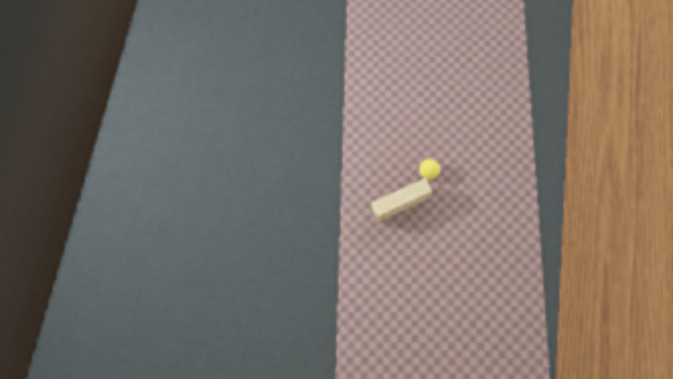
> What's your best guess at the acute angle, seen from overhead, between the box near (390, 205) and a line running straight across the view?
24 deg
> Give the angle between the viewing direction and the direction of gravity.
15 deg
